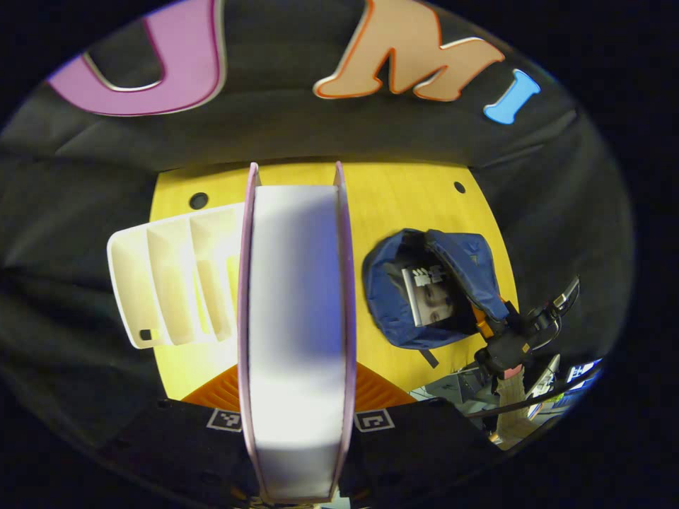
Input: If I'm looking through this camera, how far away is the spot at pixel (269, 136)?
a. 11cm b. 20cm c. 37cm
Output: c. 37cm
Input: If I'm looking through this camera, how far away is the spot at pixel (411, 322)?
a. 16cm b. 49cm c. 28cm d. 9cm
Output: b. 49cm
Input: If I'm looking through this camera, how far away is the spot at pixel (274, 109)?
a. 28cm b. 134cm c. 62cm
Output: a. 28cm
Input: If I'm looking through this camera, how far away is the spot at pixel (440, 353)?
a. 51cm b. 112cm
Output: a. 51cm
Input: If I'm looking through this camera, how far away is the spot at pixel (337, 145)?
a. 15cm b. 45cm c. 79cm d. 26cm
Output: b. 45cm
